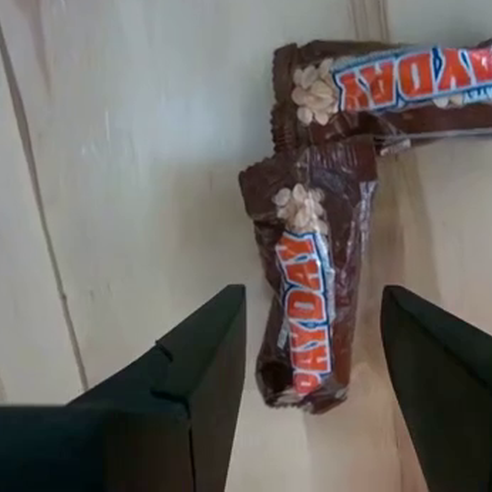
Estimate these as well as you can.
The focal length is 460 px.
If this picture were rotated 180 degrees, would the dark brown packet located at x=333, y=167 end up to the left or right of the brown Payday bar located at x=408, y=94?
right
In a horizontally flipped print of this photo, which half, left or right, should you tell a friend to check for the dark brown packet located at x=333, y=167?
left
